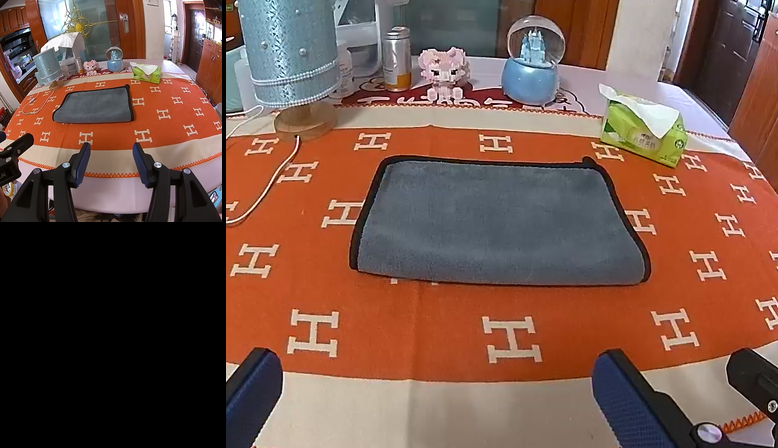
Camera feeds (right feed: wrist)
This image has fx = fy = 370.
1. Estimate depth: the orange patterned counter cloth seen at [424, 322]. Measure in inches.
It's 12.2in away.
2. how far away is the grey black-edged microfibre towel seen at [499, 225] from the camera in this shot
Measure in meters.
Estimated at 0.391m.
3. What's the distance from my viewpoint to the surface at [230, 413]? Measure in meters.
The camera is 0.064m from the surface at [230, 413].
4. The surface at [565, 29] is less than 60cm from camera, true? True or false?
False
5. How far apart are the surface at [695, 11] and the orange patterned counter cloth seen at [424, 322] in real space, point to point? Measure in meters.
3.514m or so.
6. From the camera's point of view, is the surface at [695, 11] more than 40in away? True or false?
True
